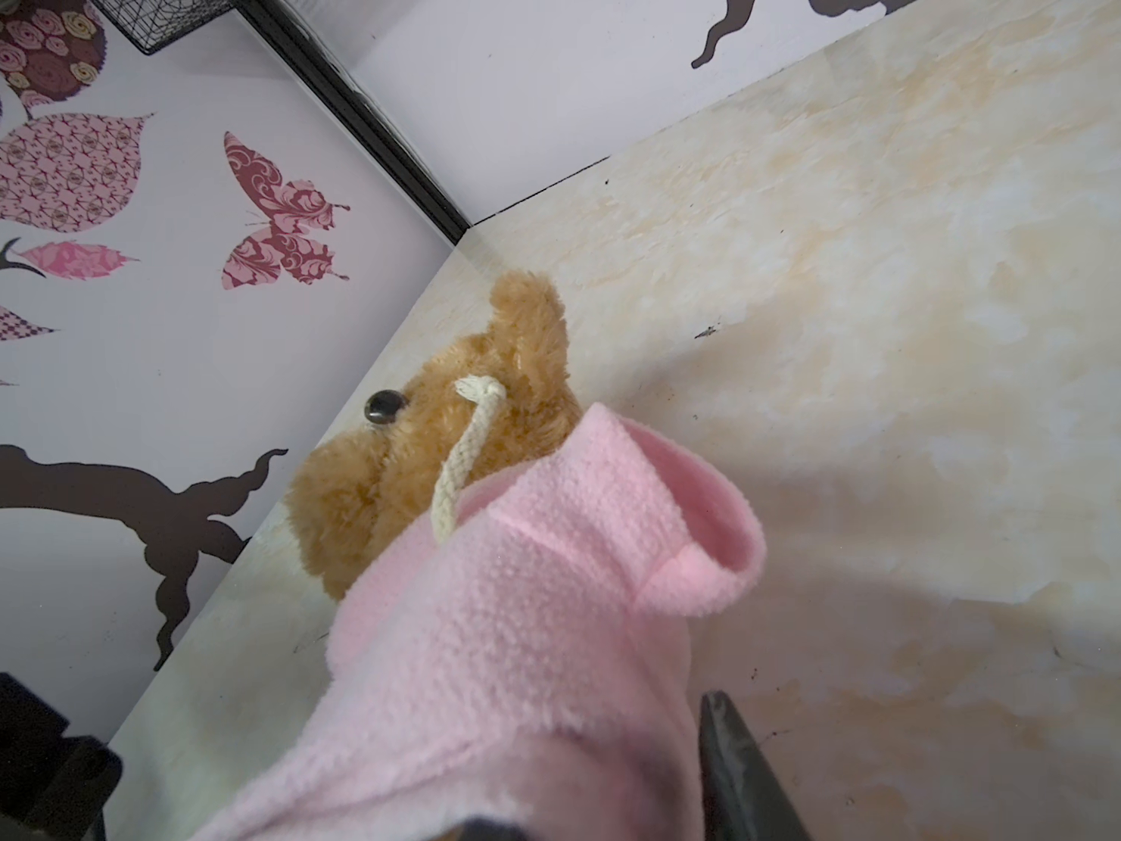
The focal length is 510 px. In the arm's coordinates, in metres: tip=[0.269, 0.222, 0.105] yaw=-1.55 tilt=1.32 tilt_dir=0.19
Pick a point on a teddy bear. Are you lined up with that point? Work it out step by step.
Teddy bear: pixel (364, 484)
Spot straight below the gripper: (622, 721)
Error right in the image ≈ -0.087 m
Error up in the image ≈ 0.079 m
Image right, in the arm's axes = (cos(yaw), sin(yaw)) = (cos(-1.55), sin(-1.55)) = (0.021, -1.000)
Image up, in the arm's axes = (-sin(yaw), cos(yaw)) = (1.000, 0.021)
Move = error right × image right + error up × image up = -0.087 × (0.021, -1.000) + 0.079 × (1.000, 0.021) = (0.077, 0.089) m
Goal = tip + move = (0.269, 0.222) + (0.077, 0.089) = (0.346, 0.311) m
Distance to move = √(0.077² + 0.089²) = 0.118 m
Lined up (within 0.02 m)? 0.118 ≥ 0.02, so no
